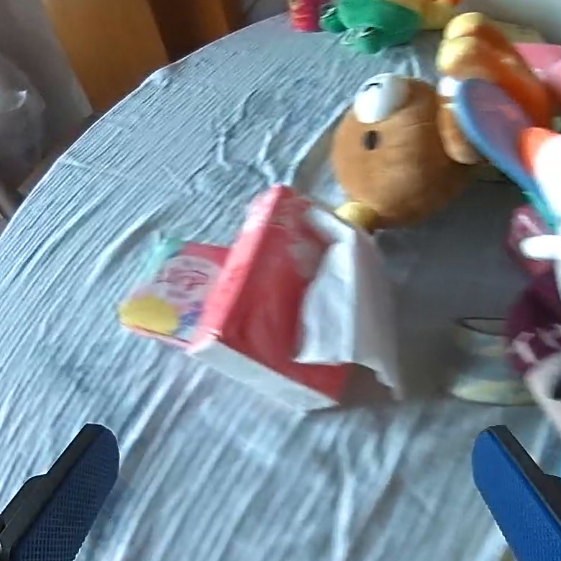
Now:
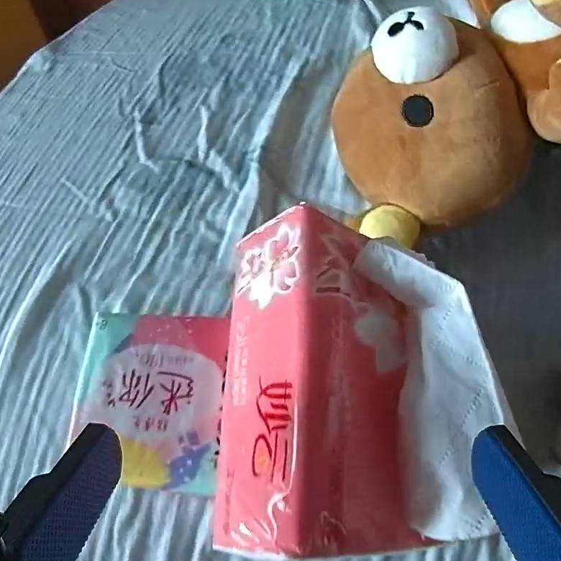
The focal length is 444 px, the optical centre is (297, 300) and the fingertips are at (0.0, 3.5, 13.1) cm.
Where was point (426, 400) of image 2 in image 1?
[315, 290]
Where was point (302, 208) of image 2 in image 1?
[281, 187]
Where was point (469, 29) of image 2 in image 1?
[423, 87]
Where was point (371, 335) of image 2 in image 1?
[299, 254]
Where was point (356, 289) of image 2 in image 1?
[298, 229]
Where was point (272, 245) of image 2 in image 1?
[262, 204]
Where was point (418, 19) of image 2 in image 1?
[379, 82]
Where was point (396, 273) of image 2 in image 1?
[322, 223]
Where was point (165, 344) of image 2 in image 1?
[198, 257]
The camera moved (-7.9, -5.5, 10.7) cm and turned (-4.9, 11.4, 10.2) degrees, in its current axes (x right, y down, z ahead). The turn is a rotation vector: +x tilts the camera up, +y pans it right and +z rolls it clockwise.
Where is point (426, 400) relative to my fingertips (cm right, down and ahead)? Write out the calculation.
In image 1: (315, 290)
Lens distortion: small
Corrected for the turn = (315, 290) rotated by (4.9, -11.4, -10.2) degrees = (221, 256)
Shift in x = 221 − 426 = -205 px
Pixels from centre = 221 − 297 = -76 px
Depth = (focal length × move right − pixels from centre × move ahead) ÷ shift = (444 × (-7.9) − (-76) × 10.7) ÷ (-205) = (-3507.6 − (-813.2)) ÷ (-205) = -2694.4 ÷ (-205) = 13.1 cm
Right of the camera ≈ 4.0 cm
Down from the camera ≈ 3.1 cm
From the fingertips = (right, down, depth) − fingertips = (4.0, 3.1, 13.1) − (0.0, 3.5, 13.1) = (4.0, -0.4, 0.0) cm
Between the fingers? maybe
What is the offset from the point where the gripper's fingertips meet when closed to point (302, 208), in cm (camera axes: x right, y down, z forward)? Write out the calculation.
In image 1: (281, 187)
Lens distortion: small
Corrected for the turn = (281, 187) rotated by (4.9, -11.4, -10.2) degrees = (165, 154)
Shift in x = 165 − 302 = -137 px
Pixels from centre = 165 − 297 = -132 px
Depth = (focal length × move right − pixels from centre × move ahead) ÷ shift = (444 × (-7.9) − (-132) × 10.7) ÷ (-137) = (-3507.6 − (-1412.4)) ÷ (-137) = -2095.2 ÷ (-137) = 15.3 cm
Right of the camera = (x − centre x) × depth ÷ focal length = (302 − 297) × 15.3 ÷ 444 = 0.2 cm
Down from the camera = (y − centre y) × depth ÷ focal length = (208 − 300) × 15.3 ÷ 444 = -3.2 cm
From the fingertips = (right, down, depth) − fingertips = (0.2, -3.2, 15.3) − (0.0, 3.5, 13.1) = (0.2, -6.7, 2.2) cm
Between the fingers? no
